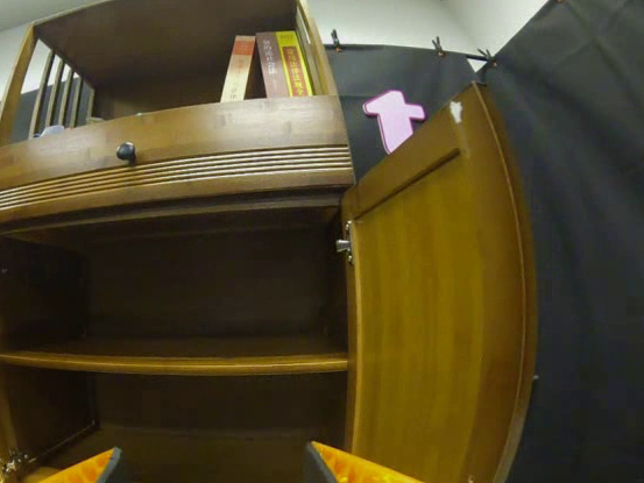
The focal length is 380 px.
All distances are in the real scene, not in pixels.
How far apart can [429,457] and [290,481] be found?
1.529ft

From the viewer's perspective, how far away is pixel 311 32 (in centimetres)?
53.6

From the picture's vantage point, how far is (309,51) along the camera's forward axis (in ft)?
2.090

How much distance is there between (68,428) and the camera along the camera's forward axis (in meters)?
0.561

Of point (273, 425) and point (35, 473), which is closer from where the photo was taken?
point (35, 473)

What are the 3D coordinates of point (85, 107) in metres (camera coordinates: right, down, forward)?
(-0.626, -0.460, 0.843)

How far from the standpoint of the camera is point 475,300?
0.199 metres

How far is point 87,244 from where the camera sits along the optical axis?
0.743m

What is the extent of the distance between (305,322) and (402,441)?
0.538m

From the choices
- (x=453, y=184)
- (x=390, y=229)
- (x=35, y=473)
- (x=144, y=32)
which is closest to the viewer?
(x=453, y=184)

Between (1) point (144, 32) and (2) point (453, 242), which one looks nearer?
(2) point (453, 242)

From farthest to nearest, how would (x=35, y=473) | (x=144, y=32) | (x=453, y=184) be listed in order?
(x=144, y=32)
(x=35, y=473)
(x=453, y=184)

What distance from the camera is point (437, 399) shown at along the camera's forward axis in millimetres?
229

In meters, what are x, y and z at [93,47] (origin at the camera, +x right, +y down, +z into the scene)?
(-0.493, -0.568, 0.672)

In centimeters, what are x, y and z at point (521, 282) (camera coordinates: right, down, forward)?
(9.9, 1.8, 16.2)

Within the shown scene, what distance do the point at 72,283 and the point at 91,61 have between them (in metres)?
0.658

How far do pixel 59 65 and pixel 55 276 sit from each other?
603mm

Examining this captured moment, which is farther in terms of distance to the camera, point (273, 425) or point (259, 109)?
point (273, 425)

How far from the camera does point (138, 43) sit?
0.712 meters

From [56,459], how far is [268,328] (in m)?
0.569

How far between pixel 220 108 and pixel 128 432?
2.704 feet

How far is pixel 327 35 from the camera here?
43.95 inches

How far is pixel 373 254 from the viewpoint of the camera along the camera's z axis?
1.232ft
